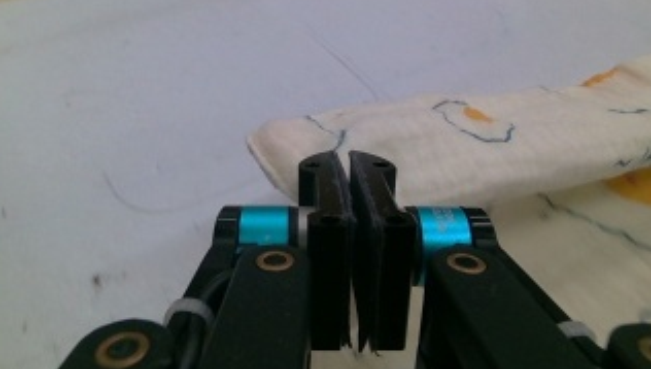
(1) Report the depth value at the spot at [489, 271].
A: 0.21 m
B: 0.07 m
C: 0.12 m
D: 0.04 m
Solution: B: 0.07 m
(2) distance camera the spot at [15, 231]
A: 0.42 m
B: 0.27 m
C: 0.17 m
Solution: C: 0.17 m
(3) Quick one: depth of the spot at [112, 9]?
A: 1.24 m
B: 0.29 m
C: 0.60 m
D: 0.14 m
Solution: B: 0.29 m
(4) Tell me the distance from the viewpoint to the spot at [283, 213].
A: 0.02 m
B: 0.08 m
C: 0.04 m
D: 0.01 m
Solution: B: 0.08 m
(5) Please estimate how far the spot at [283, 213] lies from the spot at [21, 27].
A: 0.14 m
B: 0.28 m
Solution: B: 0.28 m
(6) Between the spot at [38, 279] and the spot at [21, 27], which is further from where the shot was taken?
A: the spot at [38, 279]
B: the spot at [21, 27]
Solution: B: the spot at [21, 27]
